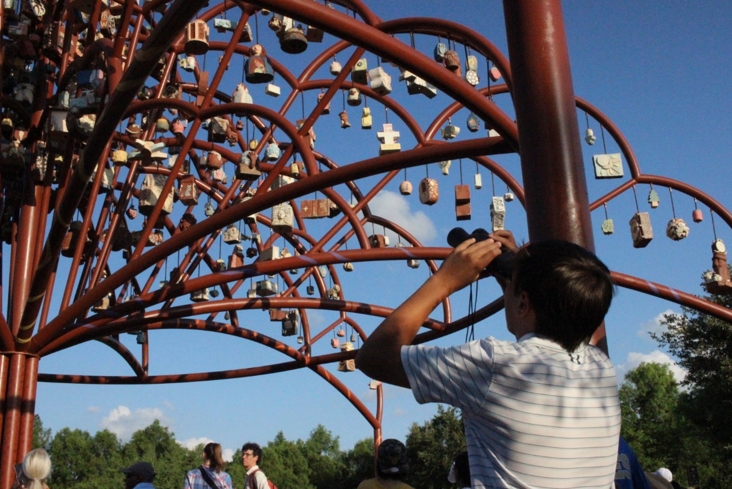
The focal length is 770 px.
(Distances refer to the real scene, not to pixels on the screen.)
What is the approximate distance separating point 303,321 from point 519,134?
1588cm

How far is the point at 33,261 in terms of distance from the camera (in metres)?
11.8

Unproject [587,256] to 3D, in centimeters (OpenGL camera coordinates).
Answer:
(61, -3, -211)

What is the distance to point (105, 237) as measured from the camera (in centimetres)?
1290

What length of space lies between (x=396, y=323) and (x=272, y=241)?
16.9 meters

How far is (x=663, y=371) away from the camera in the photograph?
61226mm

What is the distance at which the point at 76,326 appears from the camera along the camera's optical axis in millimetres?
12094

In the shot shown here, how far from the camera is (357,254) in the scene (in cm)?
1205

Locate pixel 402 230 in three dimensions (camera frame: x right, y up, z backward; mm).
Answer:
(884, 335, -18572)

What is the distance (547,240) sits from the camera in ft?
7.28

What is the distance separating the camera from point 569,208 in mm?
3867

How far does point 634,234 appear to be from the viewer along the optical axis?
486 inches

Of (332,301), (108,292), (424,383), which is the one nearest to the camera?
(424,383)

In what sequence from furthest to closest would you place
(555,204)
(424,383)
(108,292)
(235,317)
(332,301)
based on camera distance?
(235,317) → (332,301) → (108,292) → (555,204) → (424,383)

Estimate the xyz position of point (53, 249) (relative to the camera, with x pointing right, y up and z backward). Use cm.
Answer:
(-400, -7, -987)

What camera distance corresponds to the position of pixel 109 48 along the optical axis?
9.32 m

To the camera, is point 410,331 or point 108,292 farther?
point 108,292

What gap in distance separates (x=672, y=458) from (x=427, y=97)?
3412cm

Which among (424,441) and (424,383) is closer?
(424,383)

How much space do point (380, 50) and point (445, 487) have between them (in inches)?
2032

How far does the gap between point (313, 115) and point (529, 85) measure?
22.0ft

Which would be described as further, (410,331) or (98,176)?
(98,176)

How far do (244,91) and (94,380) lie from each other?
29.2 feet
